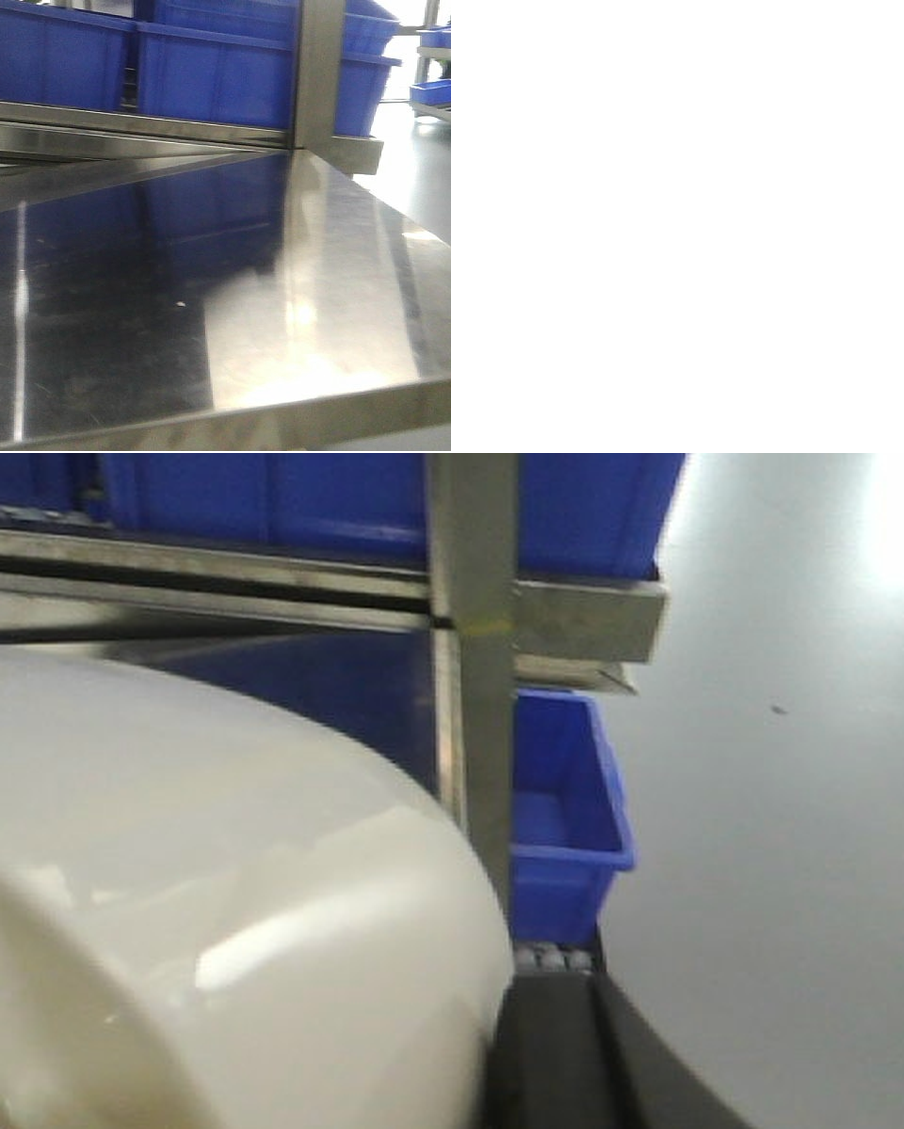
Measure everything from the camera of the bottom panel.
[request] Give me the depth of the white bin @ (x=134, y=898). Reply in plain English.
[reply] 7.6 cm or so.
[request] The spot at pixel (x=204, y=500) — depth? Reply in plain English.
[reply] That's 71.6 cm.
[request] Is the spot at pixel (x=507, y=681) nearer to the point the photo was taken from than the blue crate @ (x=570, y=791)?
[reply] yes
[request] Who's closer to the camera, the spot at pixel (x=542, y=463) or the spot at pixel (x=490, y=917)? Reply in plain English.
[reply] Should be the spot at pixel (x=490, y=917).
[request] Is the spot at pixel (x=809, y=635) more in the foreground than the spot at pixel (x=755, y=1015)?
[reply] no
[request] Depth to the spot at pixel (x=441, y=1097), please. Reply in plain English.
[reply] The camera is 9.8 cm from the spot at pixel (x=441, y=1097).
